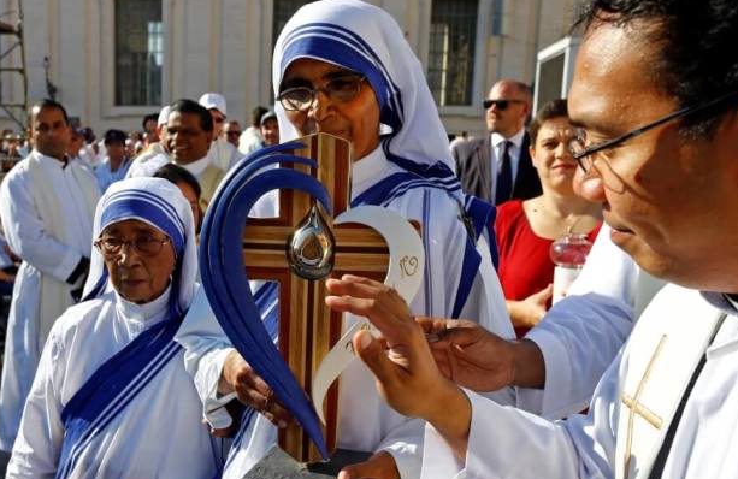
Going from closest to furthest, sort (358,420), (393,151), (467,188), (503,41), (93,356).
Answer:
(358,420)
(393,151)
(93,356)
(467,188)
(503,41)

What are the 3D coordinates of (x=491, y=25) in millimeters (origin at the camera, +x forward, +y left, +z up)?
(18536, -3512, 6104)

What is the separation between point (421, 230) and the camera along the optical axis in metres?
1.54

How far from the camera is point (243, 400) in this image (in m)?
1.48

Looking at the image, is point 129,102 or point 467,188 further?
point 129,102

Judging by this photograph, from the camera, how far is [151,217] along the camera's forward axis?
2223mm

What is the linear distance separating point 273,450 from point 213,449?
0.72 meters

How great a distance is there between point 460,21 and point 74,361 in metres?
19.0

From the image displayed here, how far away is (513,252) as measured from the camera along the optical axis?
286 centimetres

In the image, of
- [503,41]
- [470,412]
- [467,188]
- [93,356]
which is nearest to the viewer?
[470,412]

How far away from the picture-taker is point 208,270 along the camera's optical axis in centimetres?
128

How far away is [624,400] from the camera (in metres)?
1.20

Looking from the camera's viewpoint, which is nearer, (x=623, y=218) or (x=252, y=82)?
(x=623, y=218)

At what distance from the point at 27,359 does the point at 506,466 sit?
12.8ft

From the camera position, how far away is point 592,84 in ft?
2.98

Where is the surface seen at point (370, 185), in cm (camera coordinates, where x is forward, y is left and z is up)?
(169, 0, 14)

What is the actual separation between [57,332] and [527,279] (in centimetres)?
183

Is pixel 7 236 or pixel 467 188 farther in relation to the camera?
pixel 467 188

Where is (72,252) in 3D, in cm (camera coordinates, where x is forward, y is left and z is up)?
(426, 194, -8)

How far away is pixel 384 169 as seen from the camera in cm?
172

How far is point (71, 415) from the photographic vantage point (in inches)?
82.8

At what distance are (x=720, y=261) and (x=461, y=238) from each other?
30.0 inches

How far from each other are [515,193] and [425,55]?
14859mm
